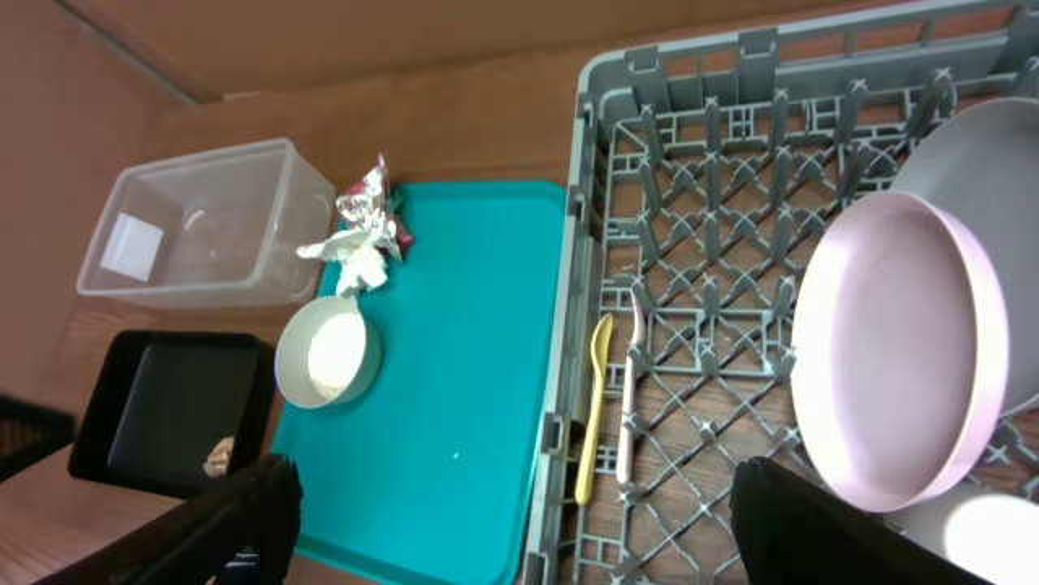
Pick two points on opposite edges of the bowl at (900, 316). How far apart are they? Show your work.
Physical span ≈ 17.0 cm
Opposite edges: (899, 194), (899, 507)
Span in pixels = 507 − 194 = 313 px
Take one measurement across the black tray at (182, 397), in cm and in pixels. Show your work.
Physical span ≈ 19.6 cm
Opposite edges: (158, 493), (189, 334)
Span in pixels = √((189 − 158)² + (493 − 334)²) = 162 px
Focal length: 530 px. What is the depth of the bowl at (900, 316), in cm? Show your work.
Depth = focal length × physical span ÷ span in pixels = 530 × 17.0 ÷ 313 = 28.8 cm
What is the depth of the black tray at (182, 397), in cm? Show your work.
Depth = focal length × physical span ÷ span in pixels = 530 × 19.6 ÷ 162 = 64.1 cm
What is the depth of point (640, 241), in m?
0.484
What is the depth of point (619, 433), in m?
0.451
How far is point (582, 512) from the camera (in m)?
0.427
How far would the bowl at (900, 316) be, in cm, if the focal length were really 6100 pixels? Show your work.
Depth = focal length × physical span ÷ span in pixels = 6100 × 17.0 ÷ 313 = 331.3 cm
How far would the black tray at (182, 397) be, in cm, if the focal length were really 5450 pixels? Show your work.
Depth = focal length × physical span ÷ span in pixels = 5450 × 19.6 ÷ 162 = 659.4 cm
